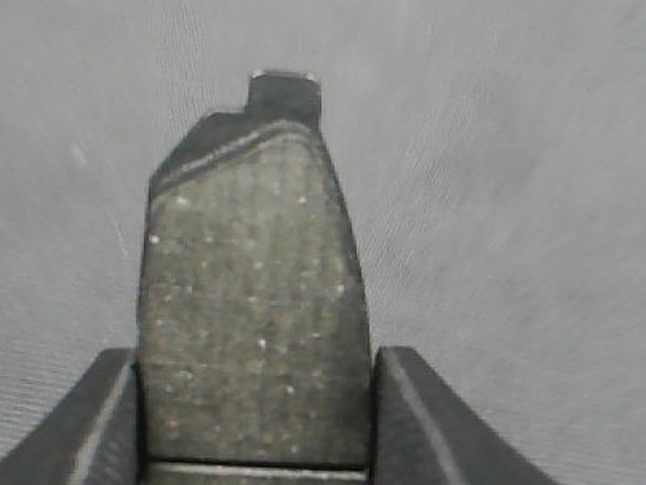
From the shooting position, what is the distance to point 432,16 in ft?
1.165

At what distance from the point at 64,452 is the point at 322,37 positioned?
0.285 meters

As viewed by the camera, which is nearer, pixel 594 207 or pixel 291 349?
pixel 291 349

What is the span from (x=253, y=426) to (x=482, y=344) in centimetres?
20.4

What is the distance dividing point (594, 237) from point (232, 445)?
24.5 centimetres

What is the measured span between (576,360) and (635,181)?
82mm

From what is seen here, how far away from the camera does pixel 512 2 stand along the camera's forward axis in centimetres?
36.3

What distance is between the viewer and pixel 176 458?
0.377 ft

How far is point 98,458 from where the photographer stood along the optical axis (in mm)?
87

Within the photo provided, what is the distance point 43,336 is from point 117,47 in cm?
12.7

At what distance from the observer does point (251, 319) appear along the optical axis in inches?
4.44

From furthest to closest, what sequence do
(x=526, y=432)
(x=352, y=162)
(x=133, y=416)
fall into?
1. (x=352, y=162)
2. (x=526, y=432)
3. (x=133, y=416)

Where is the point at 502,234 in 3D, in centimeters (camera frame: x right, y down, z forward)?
(7.1, -0.3, 32.3)

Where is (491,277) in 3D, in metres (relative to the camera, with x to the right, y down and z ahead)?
(0.065, 0.014, 0.316)

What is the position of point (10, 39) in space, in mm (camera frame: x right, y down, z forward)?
(-133, -87, 326)

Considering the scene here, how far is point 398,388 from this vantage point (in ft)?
0.344

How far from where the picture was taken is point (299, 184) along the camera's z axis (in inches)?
4.41

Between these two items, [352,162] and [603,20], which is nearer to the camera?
[352,162]

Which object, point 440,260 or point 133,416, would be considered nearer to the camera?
point 133,416

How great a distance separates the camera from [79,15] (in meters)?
0.334

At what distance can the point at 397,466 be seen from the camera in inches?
4.12

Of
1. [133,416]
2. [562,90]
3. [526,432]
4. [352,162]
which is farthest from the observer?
[562,90]

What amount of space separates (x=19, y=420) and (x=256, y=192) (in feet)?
0.669
